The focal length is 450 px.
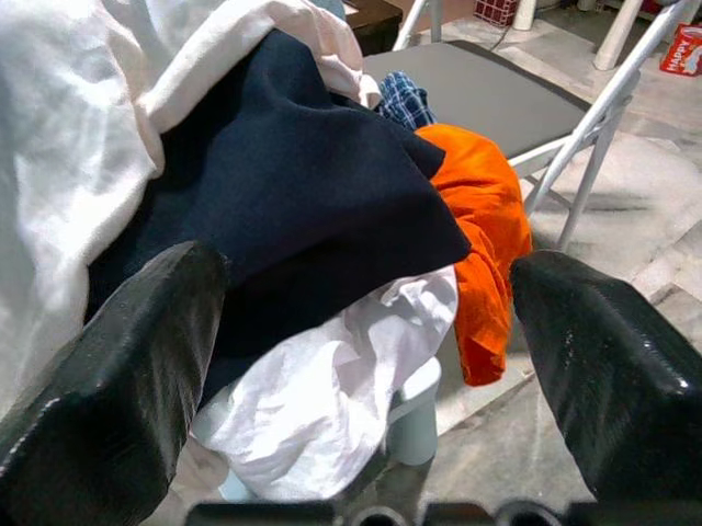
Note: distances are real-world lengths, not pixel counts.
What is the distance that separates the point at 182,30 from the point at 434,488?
77.3cm

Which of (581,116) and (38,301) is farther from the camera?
(581,116)

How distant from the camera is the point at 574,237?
1.10 m

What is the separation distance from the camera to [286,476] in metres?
0.20

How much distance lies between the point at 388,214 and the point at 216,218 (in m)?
0.08

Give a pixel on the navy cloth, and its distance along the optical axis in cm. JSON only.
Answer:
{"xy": [297, 186], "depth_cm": 18.5}

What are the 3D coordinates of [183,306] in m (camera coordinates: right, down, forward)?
(-0.029, 0.008, 0.077)

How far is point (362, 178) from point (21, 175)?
12.8cm

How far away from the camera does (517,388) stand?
855mm

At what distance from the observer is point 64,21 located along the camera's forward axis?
6.24 inches

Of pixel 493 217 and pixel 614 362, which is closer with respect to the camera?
pixel 614 362

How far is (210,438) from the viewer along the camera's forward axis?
207 millimetres

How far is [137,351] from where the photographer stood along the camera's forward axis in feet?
0.20

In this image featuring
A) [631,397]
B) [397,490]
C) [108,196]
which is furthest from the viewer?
[397,490]

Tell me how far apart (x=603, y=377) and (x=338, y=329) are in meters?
0.16

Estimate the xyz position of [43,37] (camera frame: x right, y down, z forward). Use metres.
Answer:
(-0.107, -0.077, 0.155)

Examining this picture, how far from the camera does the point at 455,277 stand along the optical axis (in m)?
0.27

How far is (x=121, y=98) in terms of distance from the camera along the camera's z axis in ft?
0.53
